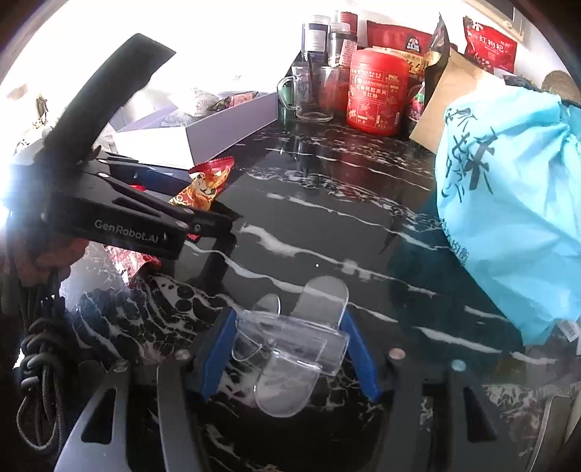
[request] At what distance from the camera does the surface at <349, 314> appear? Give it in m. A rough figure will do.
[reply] Approximately 0.11 metres.
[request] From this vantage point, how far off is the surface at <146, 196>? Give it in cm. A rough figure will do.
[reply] Approximately 10 centimetres.
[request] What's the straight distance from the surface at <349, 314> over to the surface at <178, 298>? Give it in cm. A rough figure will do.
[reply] Approximately 11 centimetres.
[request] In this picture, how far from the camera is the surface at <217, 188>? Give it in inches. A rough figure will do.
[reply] Approximately 7 inches.
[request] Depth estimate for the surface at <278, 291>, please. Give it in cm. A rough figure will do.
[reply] Approximately 14 centimetres.
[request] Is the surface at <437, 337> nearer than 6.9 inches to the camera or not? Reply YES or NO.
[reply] YES.
